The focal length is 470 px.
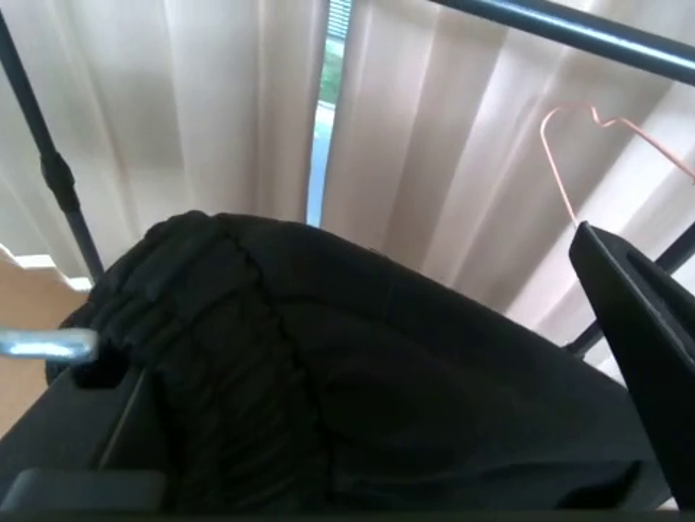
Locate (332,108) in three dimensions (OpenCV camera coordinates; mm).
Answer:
(-20, -217, 672)

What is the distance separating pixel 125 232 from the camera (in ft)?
3.73

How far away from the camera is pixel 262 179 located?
867 millimetres

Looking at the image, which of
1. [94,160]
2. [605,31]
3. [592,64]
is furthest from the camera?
[94,160]

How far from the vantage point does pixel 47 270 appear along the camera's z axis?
60.94 inches

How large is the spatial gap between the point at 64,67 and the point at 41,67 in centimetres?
5.4

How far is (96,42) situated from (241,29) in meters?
0.27

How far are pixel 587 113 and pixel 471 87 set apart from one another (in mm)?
149

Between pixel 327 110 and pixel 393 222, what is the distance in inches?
9.89

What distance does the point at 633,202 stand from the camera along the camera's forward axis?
0.62 meters

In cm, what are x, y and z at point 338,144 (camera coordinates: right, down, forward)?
(-1.3, -17.3, 70.4)

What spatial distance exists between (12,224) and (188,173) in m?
0.83

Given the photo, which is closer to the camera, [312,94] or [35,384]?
[312,94]

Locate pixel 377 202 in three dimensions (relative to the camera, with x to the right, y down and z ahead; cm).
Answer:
(5.3, -10.0, 81.6)

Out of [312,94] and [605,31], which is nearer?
[605,31]

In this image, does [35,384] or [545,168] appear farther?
[35,384]

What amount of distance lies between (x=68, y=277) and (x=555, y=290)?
142.5cm

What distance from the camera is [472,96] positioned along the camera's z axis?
586 mm

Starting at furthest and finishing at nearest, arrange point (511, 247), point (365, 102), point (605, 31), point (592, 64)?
point (511, 247) → point (365, 102) → point (592, 64) → point (605, 31)

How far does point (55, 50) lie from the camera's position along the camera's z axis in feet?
2.60

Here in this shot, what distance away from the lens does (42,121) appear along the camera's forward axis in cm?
65.0

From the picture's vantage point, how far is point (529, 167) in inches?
26.28

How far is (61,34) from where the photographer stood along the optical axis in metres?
0.76
